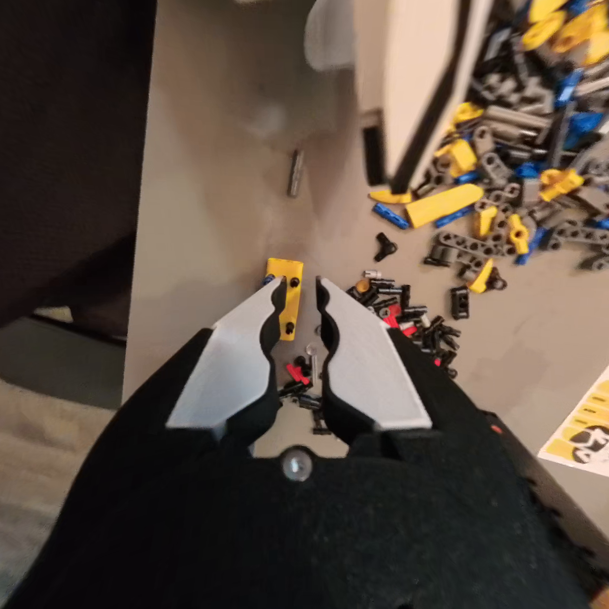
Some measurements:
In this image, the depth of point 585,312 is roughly 17.3 centimetres.
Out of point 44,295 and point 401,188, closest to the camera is point 401,188.
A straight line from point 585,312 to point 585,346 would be 2.7 centimetres long.
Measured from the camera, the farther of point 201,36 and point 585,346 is point 585,346.
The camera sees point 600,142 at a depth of 13.4 centimetres.
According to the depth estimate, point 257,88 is 14.0 centimetres from the camera.
